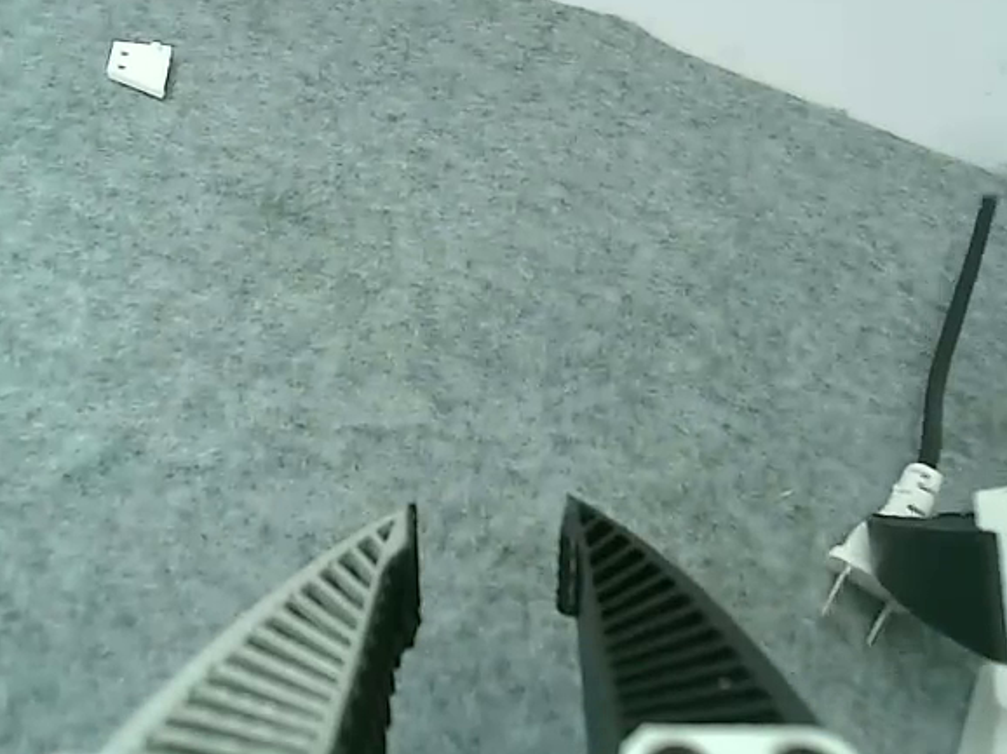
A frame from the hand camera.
To pick up the small white scrap, how wide is it across (mm)? Answer in a sentence.
A grasp on the small white scrap requires a jaw opening of about 17 mm.
How far into the scene is the small white scrap, counting from the camera (mm)? Answer in a sentence.
The small white scrap appears at a camera distance of 217 mm.
